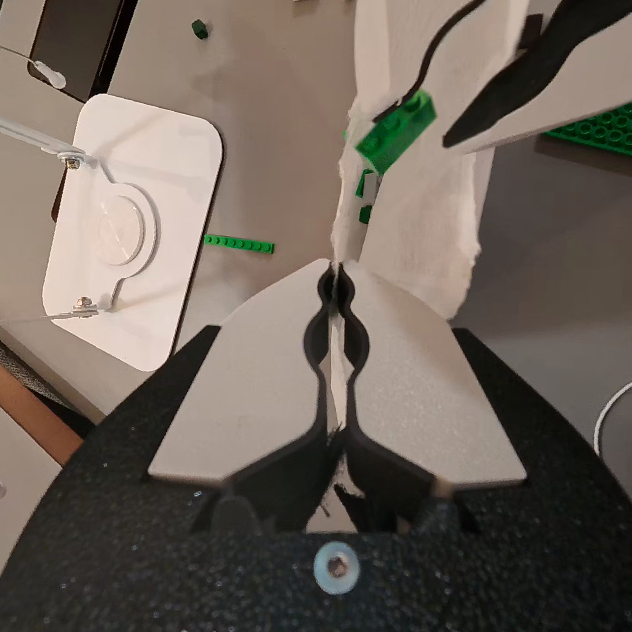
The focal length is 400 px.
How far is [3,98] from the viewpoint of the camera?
0.418 metres

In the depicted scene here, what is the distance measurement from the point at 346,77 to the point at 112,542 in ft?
0.993

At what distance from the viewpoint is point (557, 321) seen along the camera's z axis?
239mm

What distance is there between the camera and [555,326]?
240 mm

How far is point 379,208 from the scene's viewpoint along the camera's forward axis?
141 mm

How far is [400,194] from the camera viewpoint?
0.454ft

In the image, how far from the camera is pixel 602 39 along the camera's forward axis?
6.9 centimetres

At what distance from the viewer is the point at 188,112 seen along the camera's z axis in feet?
1.086

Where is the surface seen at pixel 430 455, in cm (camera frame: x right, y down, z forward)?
(2.0, 2.3, 6.8)

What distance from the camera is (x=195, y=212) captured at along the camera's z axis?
33.4 cm

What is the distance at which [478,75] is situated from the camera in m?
0.136

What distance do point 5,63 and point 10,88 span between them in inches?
1.10

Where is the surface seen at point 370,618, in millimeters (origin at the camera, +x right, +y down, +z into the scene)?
(6, 34, 47)

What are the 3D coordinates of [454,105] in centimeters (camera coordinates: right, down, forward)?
(5.6, -8.5, 15.1)
